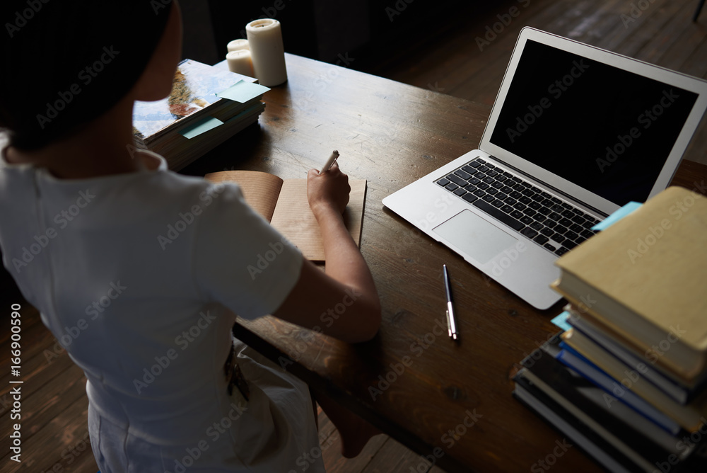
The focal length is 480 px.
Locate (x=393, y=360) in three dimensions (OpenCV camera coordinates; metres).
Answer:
(0.05, 0.17, 0.67)

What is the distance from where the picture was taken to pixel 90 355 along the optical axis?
0.60 m

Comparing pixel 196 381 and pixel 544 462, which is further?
pixel 196 381

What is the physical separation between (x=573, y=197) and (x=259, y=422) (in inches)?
25.9

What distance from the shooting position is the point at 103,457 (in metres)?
0.75

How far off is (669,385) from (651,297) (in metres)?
0.09

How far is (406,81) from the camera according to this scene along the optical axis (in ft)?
10.5

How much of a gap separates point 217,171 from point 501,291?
650 mm

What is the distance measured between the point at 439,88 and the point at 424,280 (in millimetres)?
2616

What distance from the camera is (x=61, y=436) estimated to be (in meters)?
1.44

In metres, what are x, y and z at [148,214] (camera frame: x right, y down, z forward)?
(-0.21, -0.02, 0.49)

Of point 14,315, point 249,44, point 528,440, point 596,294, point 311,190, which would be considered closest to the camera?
point 596,294

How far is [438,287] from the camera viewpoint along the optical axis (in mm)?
767

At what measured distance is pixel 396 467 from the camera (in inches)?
52.5

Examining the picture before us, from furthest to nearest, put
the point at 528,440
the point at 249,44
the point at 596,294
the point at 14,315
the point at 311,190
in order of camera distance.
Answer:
the point at 14,315 → the point at 249,44 → the point at 311,190 → the point at 528,440 → the point at 596,294

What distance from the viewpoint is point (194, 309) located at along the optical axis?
1.81 ft

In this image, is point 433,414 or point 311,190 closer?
point 433,414

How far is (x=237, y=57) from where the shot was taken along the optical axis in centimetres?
129

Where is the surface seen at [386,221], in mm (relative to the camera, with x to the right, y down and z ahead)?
(61, -28, 898)

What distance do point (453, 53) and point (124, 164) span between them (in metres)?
3.37

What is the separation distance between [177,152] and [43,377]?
1.06 metres

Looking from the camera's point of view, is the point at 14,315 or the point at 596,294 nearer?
the point at 596,294

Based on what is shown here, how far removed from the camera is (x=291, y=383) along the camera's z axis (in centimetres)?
90
